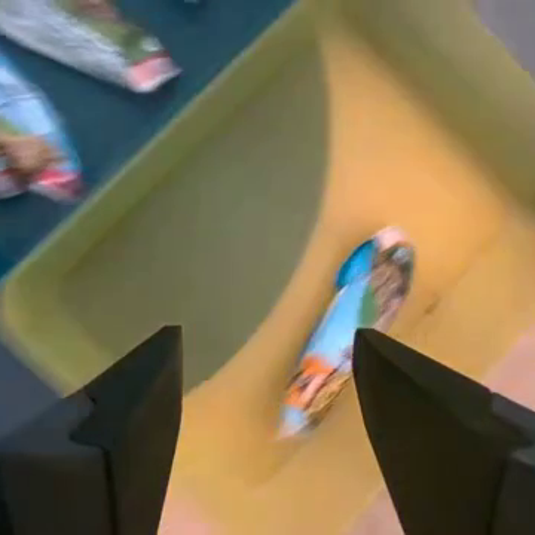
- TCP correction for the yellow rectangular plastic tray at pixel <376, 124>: Right by 0.088m; up by 0.033m
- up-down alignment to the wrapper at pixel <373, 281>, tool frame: Down by 0.050m
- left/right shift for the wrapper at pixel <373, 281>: Right by 0.078m
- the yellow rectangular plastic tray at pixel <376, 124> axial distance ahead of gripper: 0.218m
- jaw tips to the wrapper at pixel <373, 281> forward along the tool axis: 0.159m
